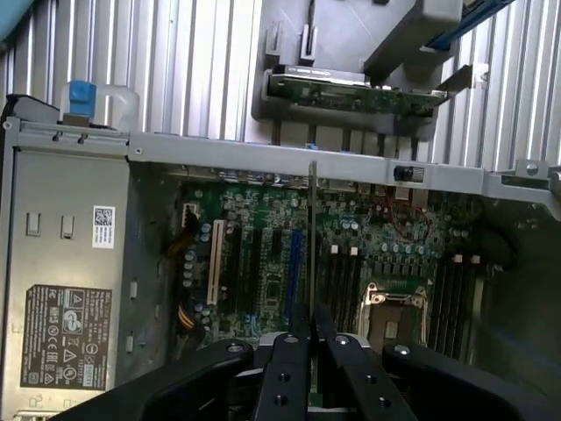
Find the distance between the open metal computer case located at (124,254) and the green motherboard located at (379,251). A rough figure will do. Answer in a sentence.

distance from the open metal computer case located at (124,254) to the green motherboard located at (379,251) is roughly 262 mm

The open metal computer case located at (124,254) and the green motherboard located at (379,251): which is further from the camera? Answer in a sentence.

Of the open metal computer case located at (124,254) and the green motherboard located at (379,251), the more distant from the viewpoint is the green motherboard.

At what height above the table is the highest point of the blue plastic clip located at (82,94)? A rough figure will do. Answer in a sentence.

The top of the blue plastic clip located at (82,94) is 160 mm above the table.

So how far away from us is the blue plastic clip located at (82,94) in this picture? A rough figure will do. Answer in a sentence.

From the viewpoint of this photo, the blue plastic clip located at (82,94) is 207 mm away.

